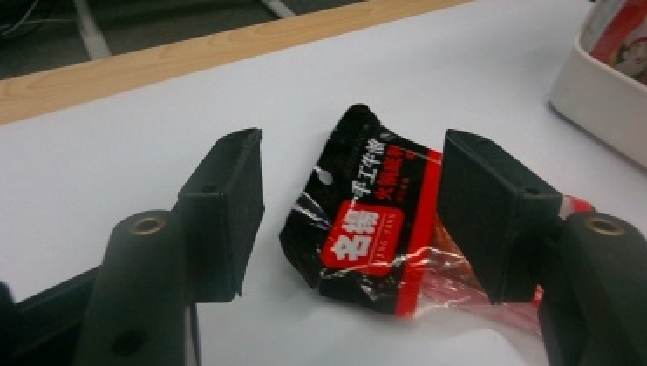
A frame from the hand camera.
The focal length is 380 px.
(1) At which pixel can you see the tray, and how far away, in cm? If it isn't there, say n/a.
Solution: (628, 114), 23.8 cm
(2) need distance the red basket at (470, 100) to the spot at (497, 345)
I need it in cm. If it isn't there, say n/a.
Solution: n/a
